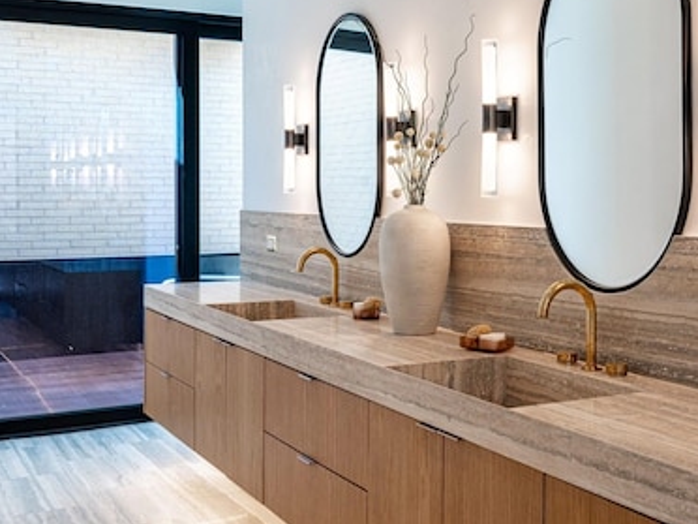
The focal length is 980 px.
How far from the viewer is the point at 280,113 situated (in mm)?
4805

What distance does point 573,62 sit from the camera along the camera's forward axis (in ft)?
9.06

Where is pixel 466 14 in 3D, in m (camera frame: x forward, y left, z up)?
(3.29, -0.40, 0.85)

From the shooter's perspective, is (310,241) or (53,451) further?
(53,451)

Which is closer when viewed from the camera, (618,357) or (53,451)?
(618,357)

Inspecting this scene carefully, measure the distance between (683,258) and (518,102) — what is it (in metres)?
0.86

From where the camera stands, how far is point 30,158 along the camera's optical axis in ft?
18.5

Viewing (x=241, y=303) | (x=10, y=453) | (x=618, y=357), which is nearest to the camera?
(x=618, y=357)

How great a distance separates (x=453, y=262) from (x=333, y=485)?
863mm

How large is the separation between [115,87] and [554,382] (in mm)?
3969

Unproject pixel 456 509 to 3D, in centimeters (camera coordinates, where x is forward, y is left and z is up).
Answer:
(232, -26, -59)

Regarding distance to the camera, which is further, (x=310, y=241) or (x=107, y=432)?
(x=107, y=432)

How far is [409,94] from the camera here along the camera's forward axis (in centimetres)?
367

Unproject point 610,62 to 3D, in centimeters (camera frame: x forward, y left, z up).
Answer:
(263, -72, 55)

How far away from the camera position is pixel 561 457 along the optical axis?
194cm

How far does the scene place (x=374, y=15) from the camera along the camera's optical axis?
3.92m

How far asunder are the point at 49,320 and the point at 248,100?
1.75m

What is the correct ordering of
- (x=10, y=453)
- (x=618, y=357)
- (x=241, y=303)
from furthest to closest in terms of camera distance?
1. (x=10, y=453)
2. (x=241, y=303)
3. (x=618, y=357)

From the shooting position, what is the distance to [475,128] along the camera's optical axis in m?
3.26

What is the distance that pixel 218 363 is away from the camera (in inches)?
156

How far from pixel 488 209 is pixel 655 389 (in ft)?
3.33

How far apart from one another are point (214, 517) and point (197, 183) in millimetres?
2473

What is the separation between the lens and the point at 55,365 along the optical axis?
19.1 feet
